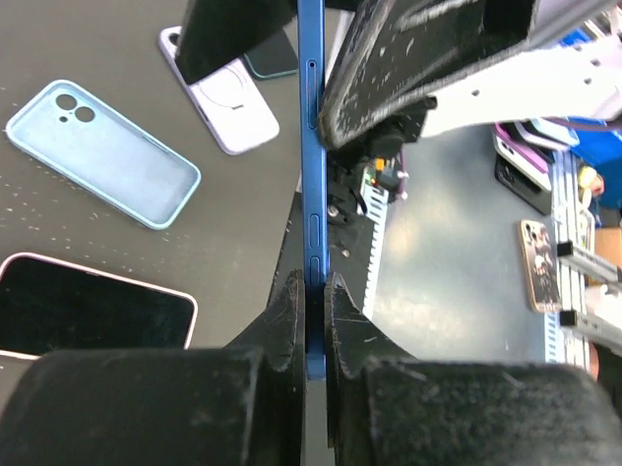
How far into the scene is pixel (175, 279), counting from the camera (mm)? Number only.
359
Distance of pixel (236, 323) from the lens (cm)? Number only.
37.6
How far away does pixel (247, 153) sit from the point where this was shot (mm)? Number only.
429
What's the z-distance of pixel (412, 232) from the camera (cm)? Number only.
51.9
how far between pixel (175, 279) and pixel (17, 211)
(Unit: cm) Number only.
13.7
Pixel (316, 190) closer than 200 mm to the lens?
yes
